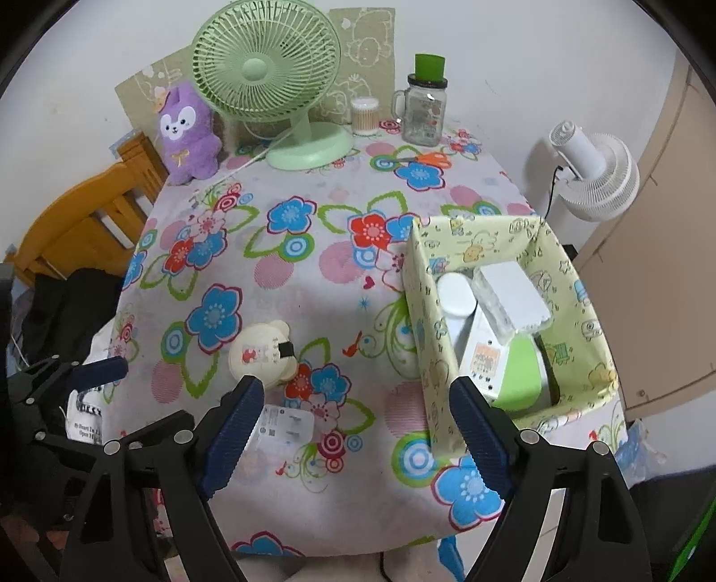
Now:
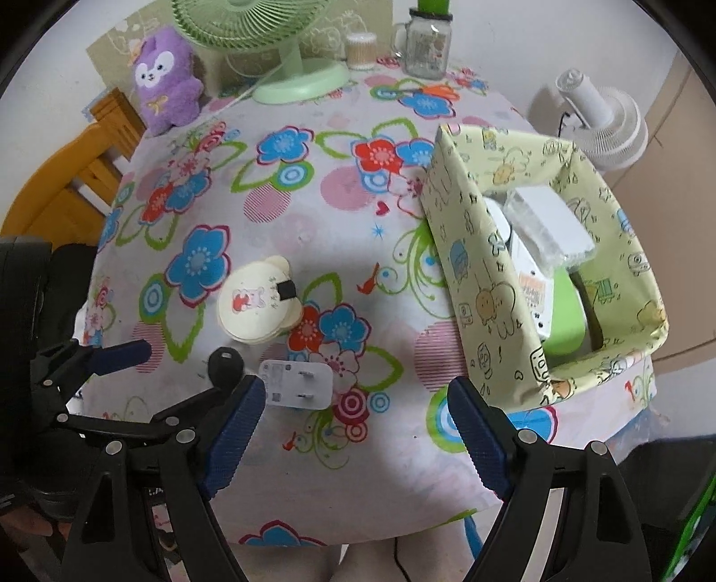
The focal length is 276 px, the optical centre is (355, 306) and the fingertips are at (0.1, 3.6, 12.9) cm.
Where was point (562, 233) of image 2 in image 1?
[516, 308]
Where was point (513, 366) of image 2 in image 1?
[448, 423]
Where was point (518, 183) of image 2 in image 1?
[486, 260]
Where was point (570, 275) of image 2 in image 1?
[534, 339]
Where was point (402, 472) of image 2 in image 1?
[370, 500]
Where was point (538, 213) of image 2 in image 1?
[496, 291]
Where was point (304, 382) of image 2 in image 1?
[293, 423]
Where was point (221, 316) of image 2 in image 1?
[232, 365]
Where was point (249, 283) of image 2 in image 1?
[256, 341]
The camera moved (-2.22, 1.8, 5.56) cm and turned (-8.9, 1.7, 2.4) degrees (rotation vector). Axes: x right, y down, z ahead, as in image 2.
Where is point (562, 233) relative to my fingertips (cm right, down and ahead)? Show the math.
Match in image 1: (516, 308)
Lens distortion: too large to triangulate
Estimated depth ≈ 16.6 cm
Right of the camera ≈ 16.2 cm
Down from the camera ≈ -5.7 cm
From the fingertips = (right, down, depth) − fingertips = (16.2, -5.7, 16.6) − (0.1, 3.6, 12.9) = (16.1, -9.3, 3.7) cm
Between the fingers? no
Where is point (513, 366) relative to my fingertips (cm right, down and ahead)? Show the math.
Match in image 1: (448, 423)
Lens distortion: too large to triangulate
Estimated depth ≈ 12.6 cm
Right of the camera ≈ 8.3 cm
Down from the camera ≈ 3.2 cm
From the fingertips = (right, down, depth) − fingertips = (8.3, 3.2, 12.6) − (0.1, 3.6, 12.9) = (8.2, -0.4, -0.3) cm
Between the fingers? no
